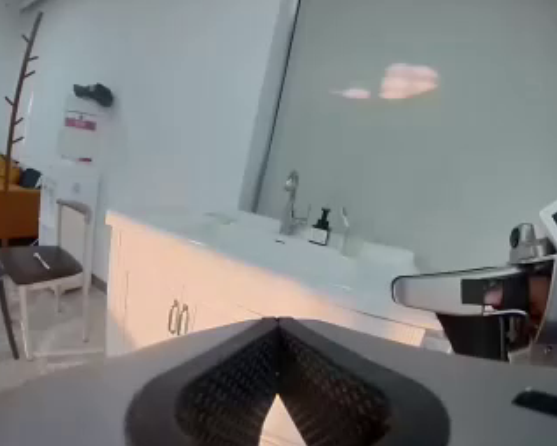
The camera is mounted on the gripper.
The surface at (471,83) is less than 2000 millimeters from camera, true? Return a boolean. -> true
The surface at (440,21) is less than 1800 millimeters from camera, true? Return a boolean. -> true
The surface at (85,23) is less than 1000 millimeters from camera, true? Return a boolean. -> false
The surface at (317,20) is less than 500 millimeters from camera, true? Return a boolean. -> false
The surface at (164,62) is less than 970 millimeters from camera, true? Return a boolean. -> false
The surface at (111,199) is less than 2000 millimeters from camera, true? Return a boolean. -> true
